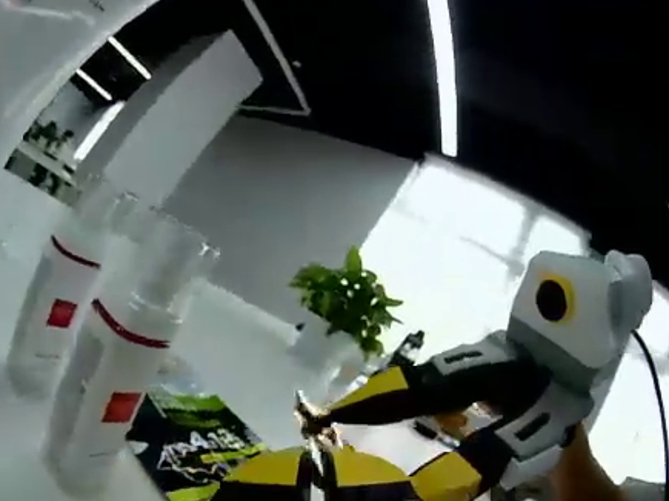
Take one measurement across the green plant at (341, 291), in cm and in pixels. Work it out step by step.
Physical size ≈ 29.7 cm
Endpoints: (320, 265), (379, 338)
Size in the image = √((379 − 320)² + (338 − 265)²) = 94 px
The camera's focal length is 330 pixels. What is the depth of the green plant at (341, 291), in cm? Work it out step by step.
Depth = focal length × physical size / size in the image = 330 × 29.7 / 94 = 104.3 cm
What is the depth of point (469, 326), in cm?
218.8
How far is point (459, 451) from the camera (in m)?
0.12
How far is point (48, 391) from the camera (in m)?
0.14
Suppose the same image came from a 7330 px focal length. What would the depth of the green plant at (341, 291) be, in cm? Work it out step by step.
Depth = focal length × physical size / size in the image = 7330 × 29.7 / 94 = 2316.0 cm
